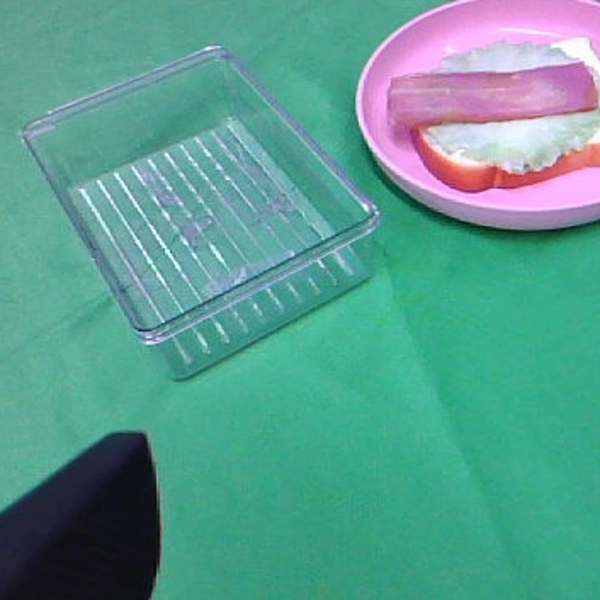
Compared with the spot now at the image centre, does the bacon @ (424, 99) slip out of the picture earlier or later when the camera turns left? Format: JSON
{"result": "earlier"}

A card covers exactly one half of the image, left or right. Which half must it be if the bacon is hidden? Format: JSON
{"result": "right"}

